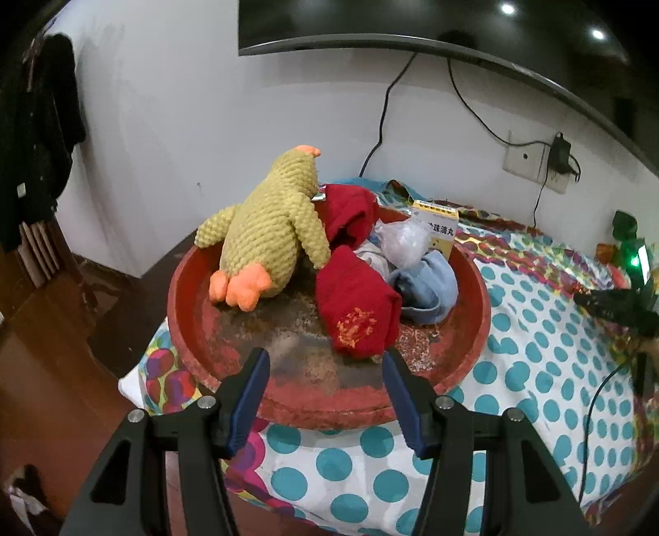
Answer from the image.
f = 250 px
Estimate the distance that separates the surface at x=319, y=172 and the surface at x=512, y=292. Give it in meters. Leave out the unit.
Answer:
0.420
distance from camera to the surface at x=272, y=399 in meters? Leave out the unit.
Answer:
0.168
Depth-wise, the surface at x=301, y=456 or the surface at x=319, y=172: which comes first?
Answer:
surface at x=301, y=456
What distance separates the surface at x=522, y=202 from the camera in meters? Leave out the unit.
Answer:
0.387
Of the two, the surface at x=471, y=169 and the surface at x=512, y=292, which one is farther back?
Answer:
surface at x=471, y=169
